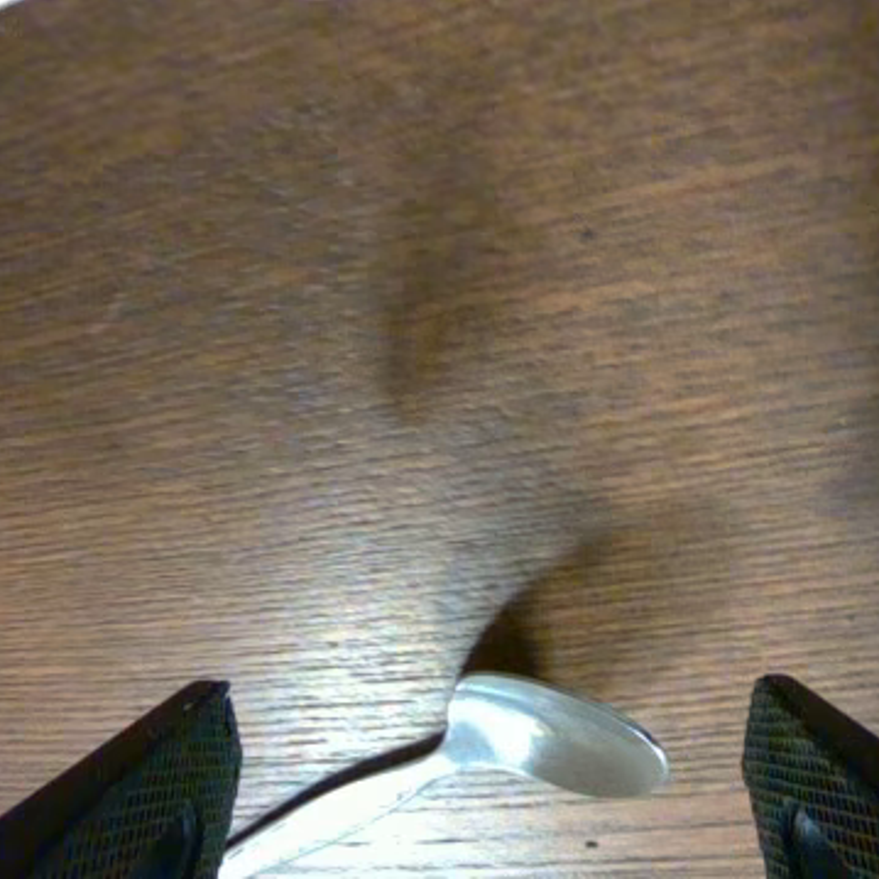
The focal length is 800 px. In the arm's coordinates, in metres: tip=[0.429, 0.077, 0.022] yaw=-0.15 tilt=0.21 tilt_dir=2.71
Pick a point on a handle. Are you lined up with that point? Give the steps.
Handle: at (344, 809)
Going straight down, the gripper lands at: (528, 591)
Error right in the picture ≈ -0.033 m
Error up in the picture ≈ -0.054 m
Picture right, in the arm's axes = (cos(yaw), sin(yaw)) = (cos(-0.15), sin(-0.15)) = (0.989, -0.149)
Picture up, in the arm's axes = (-sin(yaw), cos(yaw)) = (0.149, 0.989)
Move = error right × picture right + error up × picture up = -0.033 × (0.989, -0.149) + (-0.054) × (0.149, 0.989) = (-0.041, -0.048) m
New position = tip + move = (0.429, 0.077) + (-0.041, -0.048) = (0.388, 0.029) m
Distance to move = √((-0.041)² + (-0.048)²) = 0.063 m
Lined up (within 0.02 m)? 0.063 ≥ 0.02, so no
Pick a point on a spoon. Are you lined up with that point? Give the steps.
Spoon: at (525, 730)
Going straight down, the gripper lands at: (528, 591)
Error right in the picture ≈ 0.001 m
Error up in the picture ≈ -0.022 m
Picture right, in the arm's axes = (cos(yaw), sin(yaw)) = (cos(-0.15), sin(-0.15)) = (0.989, -0.149)
Picture up, in the arm's axes = (-sin(yaw), cos(yaw)) = (0.149, 0.989)
Move = error right × picture right + error up × picture up = 0.001 × (0.989, -0.149) + (-0.022) × (0.149, 0.989) = (-0.002, -0.022) m
New position = tip + move = (0.429, 0.077) + (-0.002, -0.022) = (0.427, 0.055) m
Distance to move = √((-0.002)² + (-0.022)²) = 0.022 m
Lined up (within 0.02 m)? 0.022 ≥ 0.02, so no
